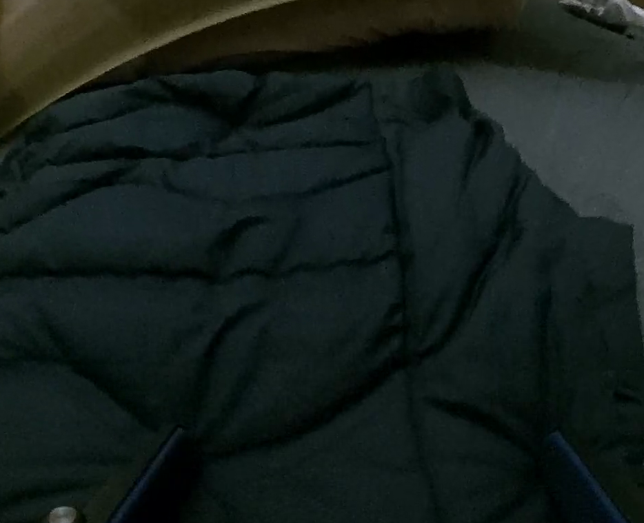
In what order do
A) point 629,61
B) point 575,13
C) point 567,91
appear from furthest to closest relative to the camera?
point 575,13, point 629,61, point 567,91

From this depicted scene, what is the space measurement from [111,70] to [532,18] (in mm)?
691

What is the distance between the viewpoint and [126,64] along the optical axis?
0.49 meters

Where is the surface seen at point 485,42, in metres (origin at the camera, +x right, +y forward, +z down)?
(0.214, 0.494, -0.307)

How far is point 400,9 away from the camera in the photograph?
1.455 ft

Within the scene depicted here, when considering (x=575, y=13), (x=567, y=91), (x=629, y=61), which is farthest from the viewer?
(x=575, y=13)

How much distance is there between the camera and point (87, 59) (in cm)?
44.7

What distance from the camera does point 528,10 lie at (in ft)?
2.15

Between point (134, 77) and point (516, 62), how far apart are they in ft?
1.62

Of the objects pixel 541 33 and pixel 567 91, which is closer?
pixel 567 91

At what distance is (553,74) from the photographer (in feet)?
1.34

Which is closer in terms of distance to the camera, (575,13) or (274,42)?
(274,42)

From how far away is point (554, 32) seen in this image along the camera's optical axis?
1.794 ft

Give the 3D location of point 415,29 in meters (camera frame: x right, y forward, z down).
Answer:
(0.111, 0.478, -0.301)

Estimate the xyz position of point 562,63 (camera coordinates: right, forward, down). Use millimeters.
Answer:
(299, 438, -264)

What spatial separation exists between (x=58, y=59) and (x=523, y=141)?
56.7 cm

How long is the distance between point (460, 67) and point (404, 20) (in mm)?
103

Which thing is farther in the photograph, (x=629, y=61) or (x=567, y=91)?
(x=629, y=61)

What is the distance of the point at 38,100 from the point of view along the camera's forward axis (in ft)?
1.60

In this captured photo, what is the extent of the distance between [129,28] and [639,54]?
2.503ft

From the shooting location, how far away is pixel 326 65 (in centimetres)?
46.1

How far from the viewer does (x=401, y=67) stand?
43.4 cm

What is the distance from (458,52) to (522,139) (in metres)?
0.23
